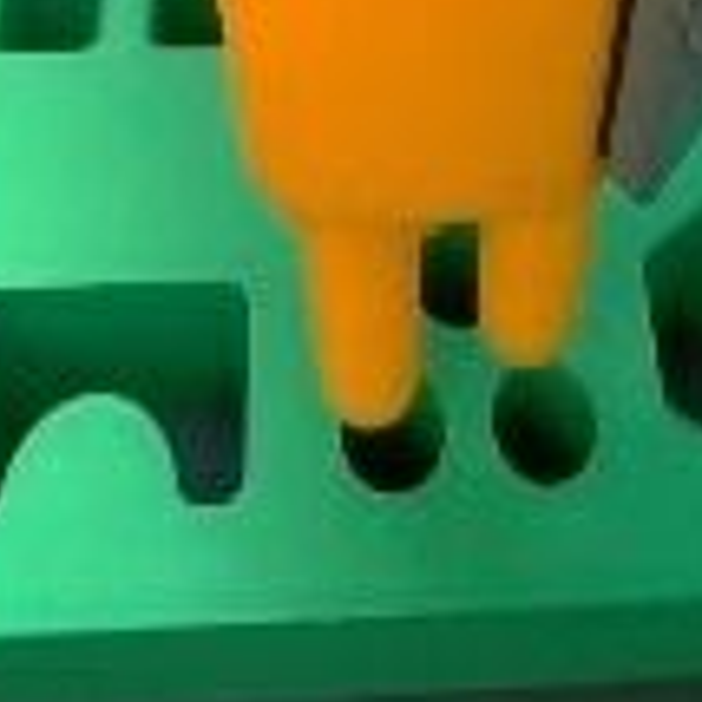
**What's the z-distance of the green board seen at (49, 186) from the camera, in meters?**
The depth of the green board seen at (49, 186) is 0.234 meters.

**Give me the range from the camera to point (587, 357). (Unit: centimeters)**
Point (587, 357) is at a depth of 21.9 centimeters.

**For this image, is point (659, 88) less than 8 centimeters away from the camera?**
No.

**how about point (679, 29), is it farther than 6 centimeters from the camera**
Yes.

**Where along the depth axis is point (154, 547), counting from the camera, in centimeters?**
Looking through the camera, point (154, 547) is about 20.6 centimeters away.

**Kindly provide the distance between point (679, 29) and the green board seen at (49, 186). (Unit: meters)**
Straight-line distance, point (679, 29) to the green board seen at (49, 186): 0.164 meters.

